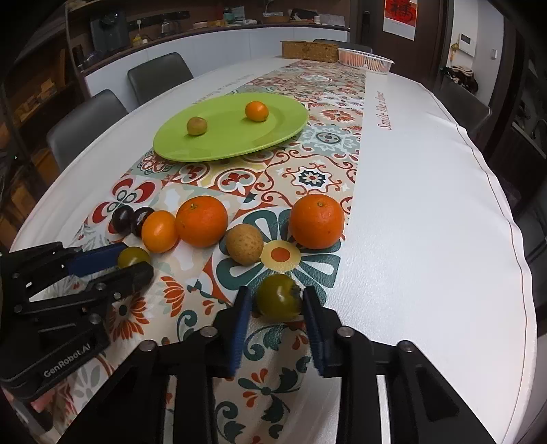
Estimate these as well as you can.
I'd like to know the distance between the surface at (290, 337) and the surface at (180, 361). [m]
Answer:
0.074 m.
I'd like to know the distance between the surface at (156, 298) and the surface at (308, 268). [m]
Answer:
0.116 m.
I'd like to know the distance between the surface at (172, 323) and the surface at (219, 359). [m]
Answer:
0.077 m.
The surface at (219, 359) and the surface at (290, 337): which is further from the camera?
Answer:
The surface at (290, 337).
